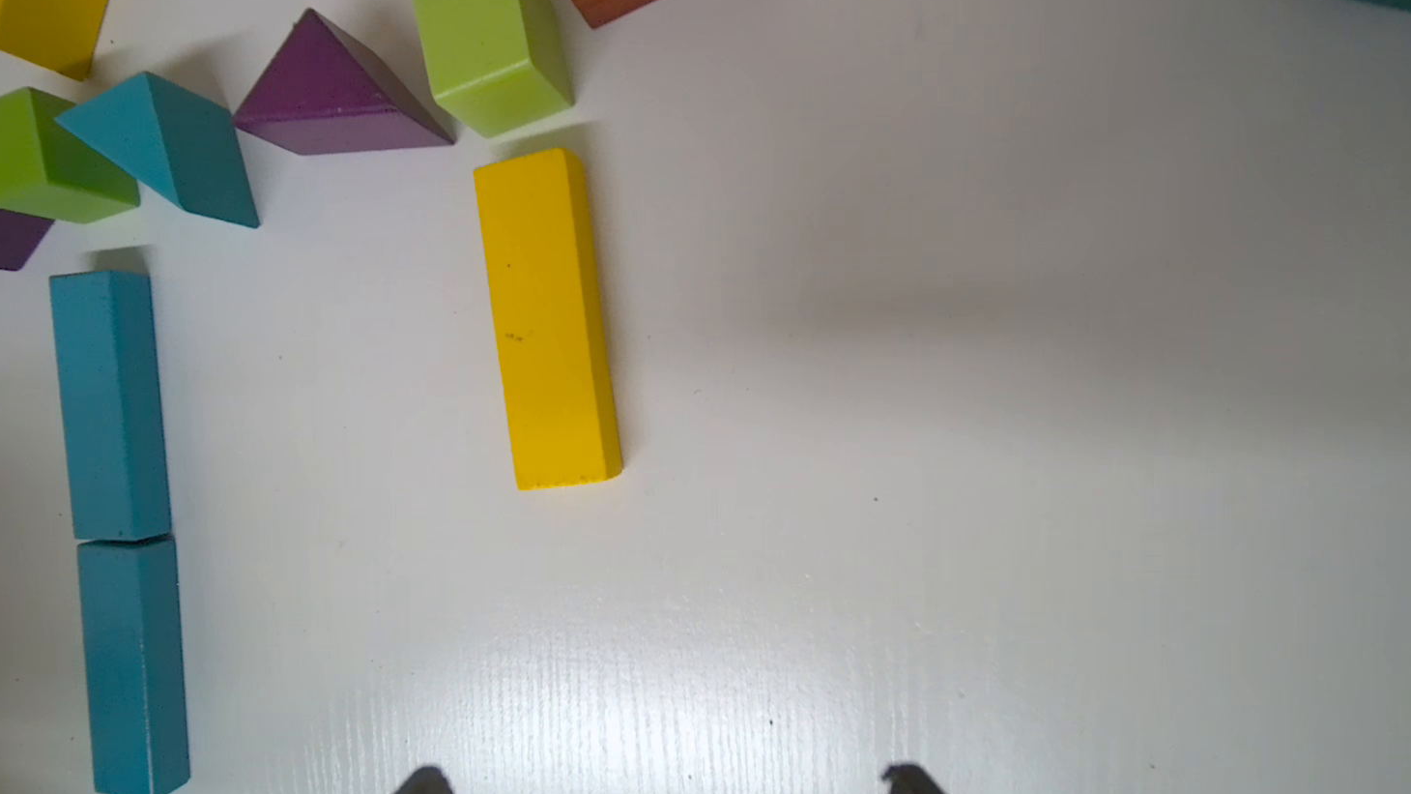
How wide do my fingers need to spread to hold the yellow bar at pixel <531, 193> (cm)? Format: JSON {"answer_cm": 3.2}
